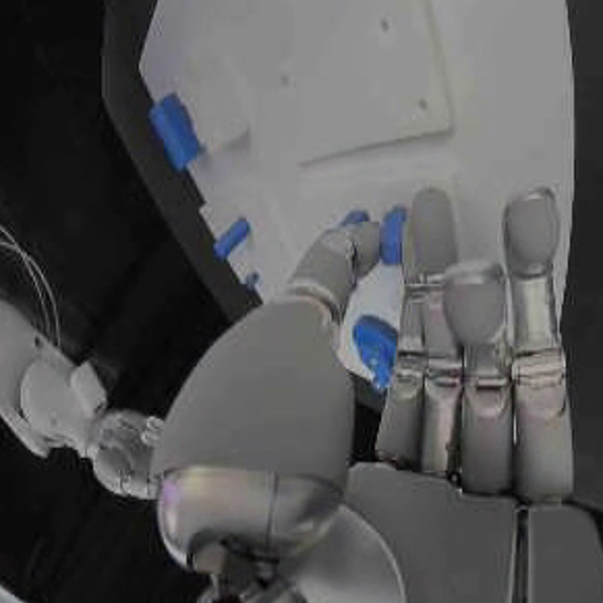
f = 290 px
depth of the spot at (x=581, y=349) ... 10.2 centimeters
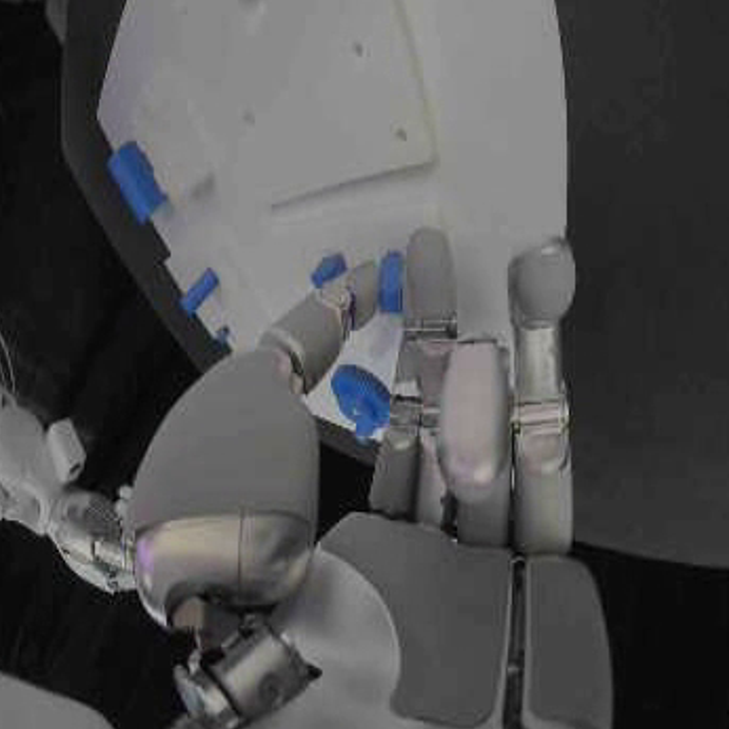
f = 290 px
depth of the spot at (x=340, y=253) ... 14.6 centimeters
